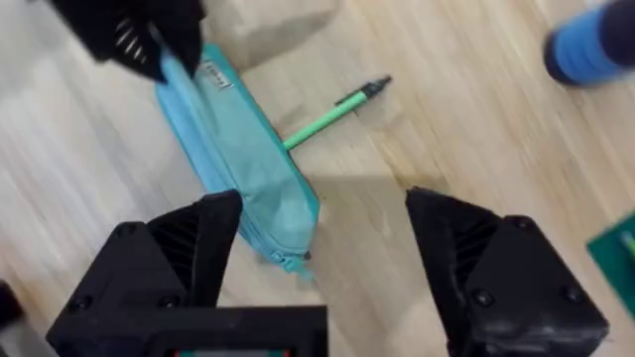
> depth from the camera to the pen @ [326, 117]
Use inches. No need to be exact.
15 inches
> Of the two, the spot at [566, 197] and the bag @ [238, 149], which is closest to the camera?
The bag @ [238, 149]
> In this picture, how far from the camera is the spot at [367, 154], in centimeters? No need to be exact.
39 centimeters
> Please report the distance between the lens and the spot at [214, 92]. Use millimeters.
323 millimeters
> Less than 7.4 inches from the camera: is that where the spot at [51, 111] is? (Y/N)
N
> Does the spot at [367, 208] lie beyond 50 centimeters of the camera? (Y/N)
N
